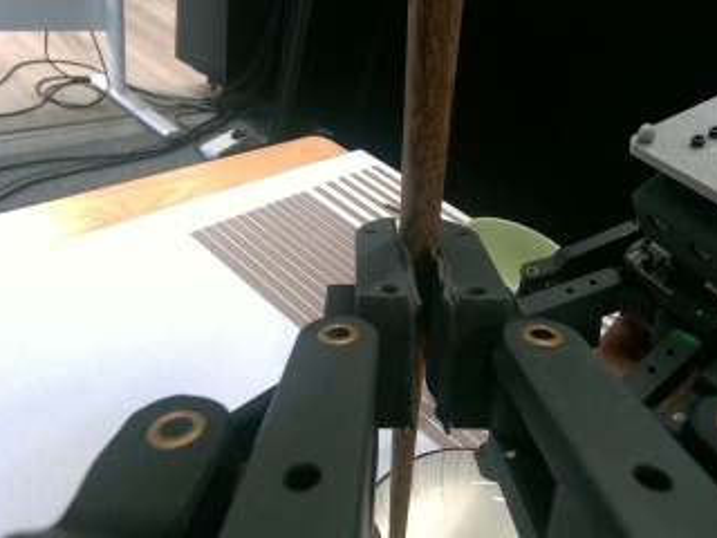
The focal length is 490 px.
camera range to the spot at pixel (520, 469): 2.9 inches
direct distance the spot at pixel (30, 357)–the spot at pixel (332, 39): 59.0 inches
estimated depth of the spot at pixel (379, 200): 22.6 inches
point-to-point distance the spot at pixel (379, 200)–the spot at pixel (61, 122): 64.1 inches
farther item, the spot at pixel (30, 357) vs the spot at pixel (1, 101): the spot at pixel (1, 101)
